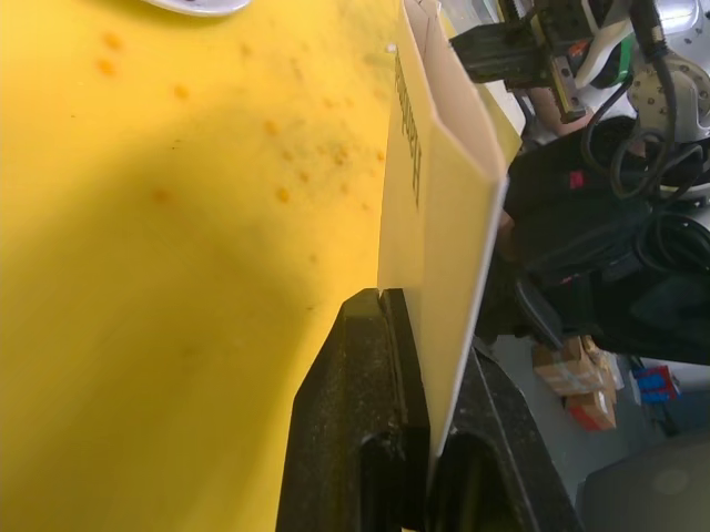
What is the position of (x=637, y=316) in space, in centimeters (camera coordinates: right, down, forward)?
(57.7, 10.4, 88.1)

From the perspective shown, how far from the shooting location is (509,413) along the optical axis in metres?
0.062

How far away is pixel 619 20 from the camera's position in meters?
0.235

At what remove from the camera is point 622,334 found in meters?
0.895

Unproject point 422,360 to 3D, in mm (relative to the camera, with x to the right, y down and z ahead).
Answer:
(10, 14, 62)

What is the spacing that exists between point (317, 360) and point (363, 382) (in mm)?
17

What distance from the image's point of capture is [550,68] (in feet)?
0.841

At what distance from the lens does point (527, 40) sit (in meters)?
0.250

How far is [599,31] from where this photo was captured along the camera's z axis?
0.789 feet

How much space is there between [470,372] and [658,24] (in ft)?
0.883

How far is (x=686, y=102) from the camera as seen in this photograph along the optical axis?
10.18 inches

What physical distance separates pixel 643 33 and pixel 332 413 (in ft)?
0.925

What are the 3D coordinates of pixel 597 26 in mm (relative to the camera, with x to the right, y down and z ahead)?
(134, -133, 238)

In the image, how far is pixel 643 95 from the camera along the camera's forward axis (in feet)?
0.878

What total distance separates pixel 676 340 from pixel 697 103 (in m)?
0.800

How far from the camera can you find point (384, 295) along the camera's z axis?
0.084 m

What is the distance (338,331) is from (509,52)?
0.238 m
